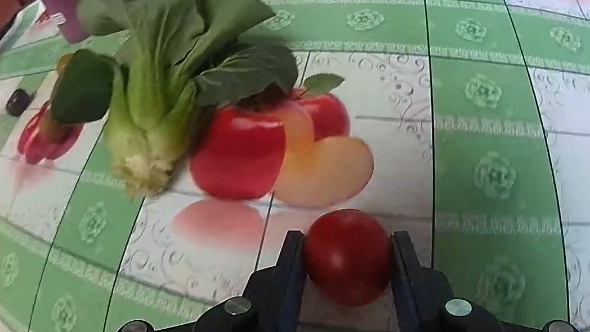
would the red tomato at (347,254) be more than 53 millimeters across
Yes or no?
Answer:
no
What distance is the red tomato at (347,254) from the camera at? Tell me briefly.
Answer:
102 millimeters, roughly.
